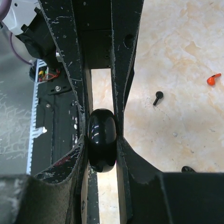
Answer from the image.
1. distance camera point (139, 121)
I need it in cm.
39.0 cm
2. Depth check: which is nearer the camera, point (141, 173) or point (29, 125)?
point (141, 173)
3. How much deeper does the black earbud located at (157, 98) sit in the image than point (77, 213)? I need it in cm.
31.0 cm
